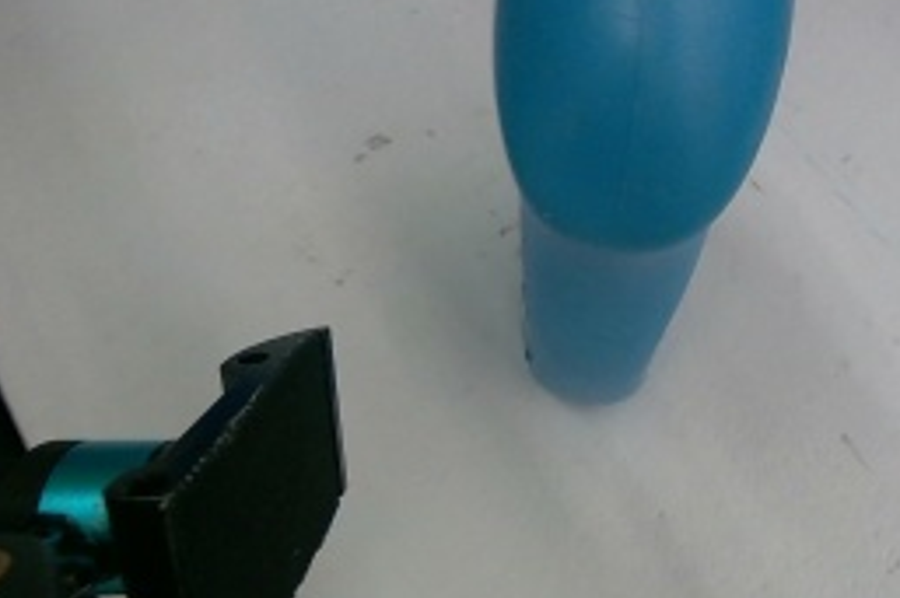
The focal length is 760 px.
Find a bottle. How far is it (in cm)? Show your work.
Position in the image: (639, 148)
Edges: (506, 152), (754, 152)
Size in the image = 754 - 506 = 248 px
Physical size ≈ 4.6 cm
Depth = focal length * physical size / size in the image = 760 * 4.6 / 248 = 14.1 cm
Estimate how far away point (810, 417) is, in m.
0.271
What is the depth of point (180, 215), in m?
0.294
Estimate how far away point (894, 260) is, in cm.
29.1
